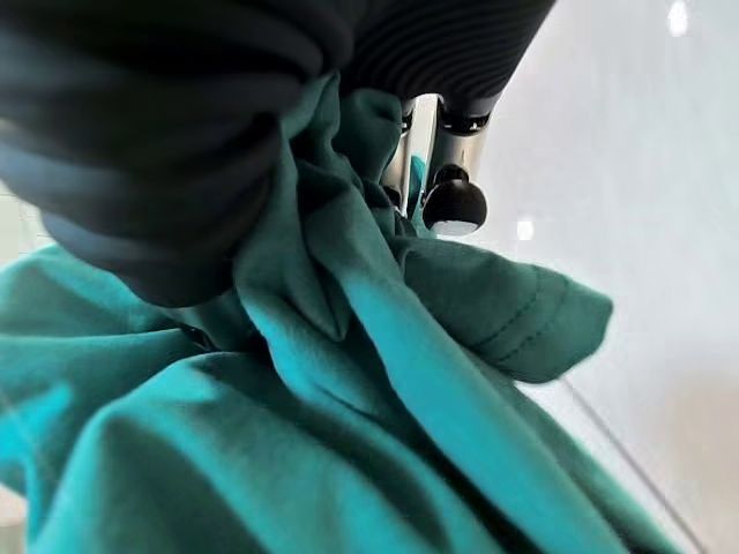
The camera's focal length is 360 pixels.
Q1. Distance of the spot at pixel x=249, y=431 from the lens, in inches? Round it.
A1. 3 in

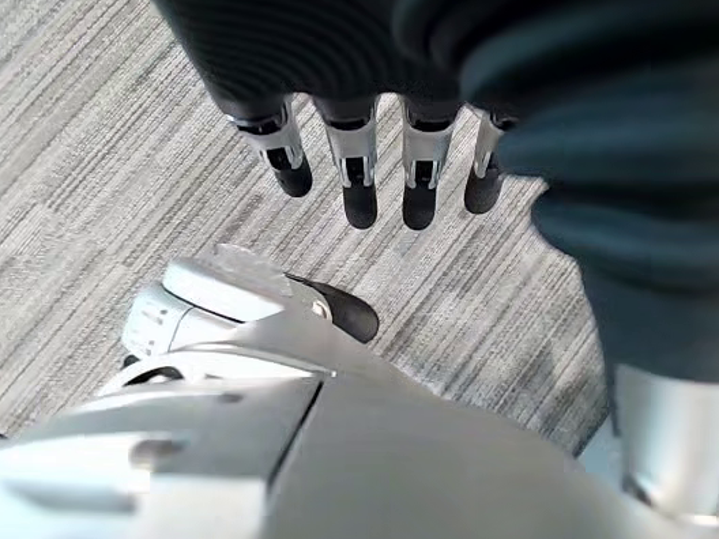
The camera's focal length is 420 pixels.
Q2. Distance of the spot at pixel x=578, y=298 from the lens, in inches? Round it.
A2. 22 in

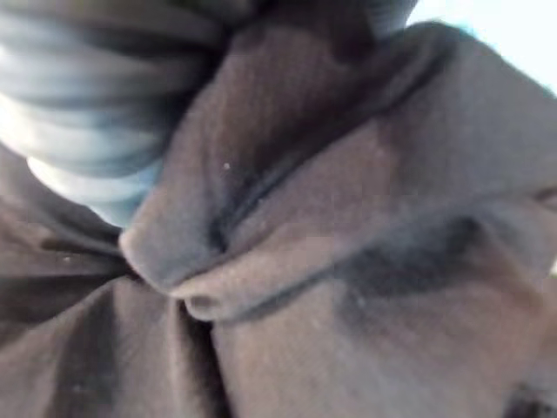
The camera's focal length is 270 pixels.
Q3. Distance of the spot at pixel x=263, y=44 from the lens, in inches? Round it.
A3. 3 in

